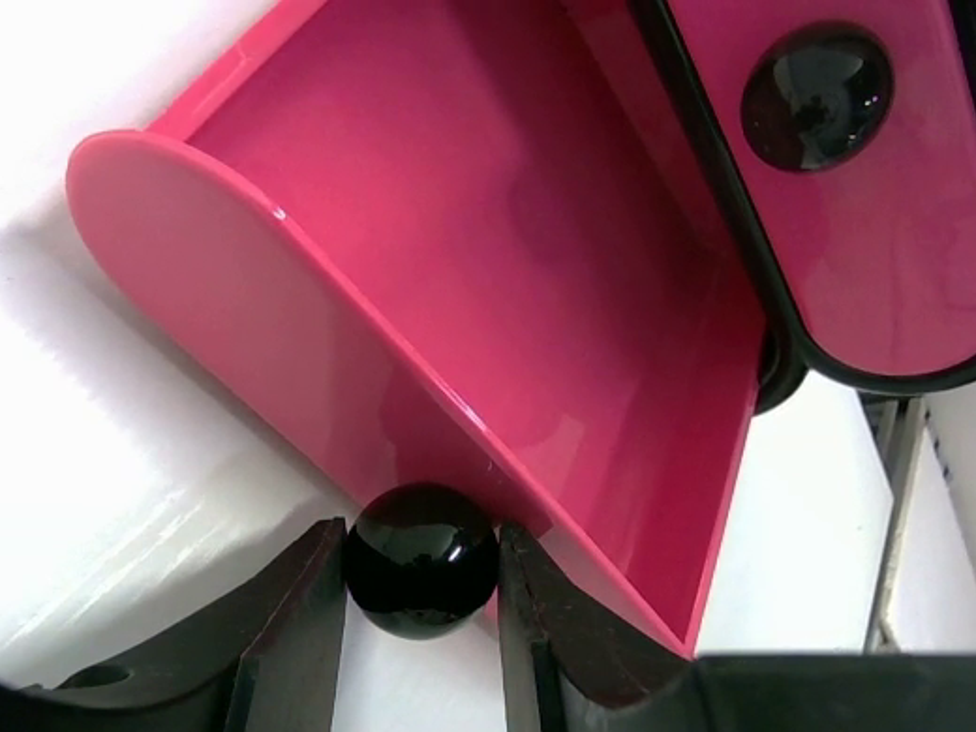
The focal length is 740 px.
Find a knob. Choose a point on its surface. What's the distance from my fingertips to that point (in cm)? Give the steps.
Where the fingertips would meet: pixel (416, 543), depth ≈ 14.9 cm
Knob: pixel (819, 98), depth ≈ 15.7 cm
Ahead = object depth - fingertip depth = 15.7 - 14.9 = 0.8 cm
Right of the fingertips ≈ 8.6 cm
Down from the fingertips ≈ -9.5 cm
Straight-line distance = sqrt(ahead^2 + right^2 + down^2) = sqrt(0.8^2 + 8.6^2 + (-9.5)^2) = 12.8 cm
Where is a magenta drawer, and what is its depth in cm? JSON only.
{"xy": [462, 282], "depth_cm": 19.2}
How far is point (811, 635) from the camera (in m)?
0.357
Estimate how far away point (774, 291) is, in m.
0.204
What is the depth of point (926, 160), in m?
0.165
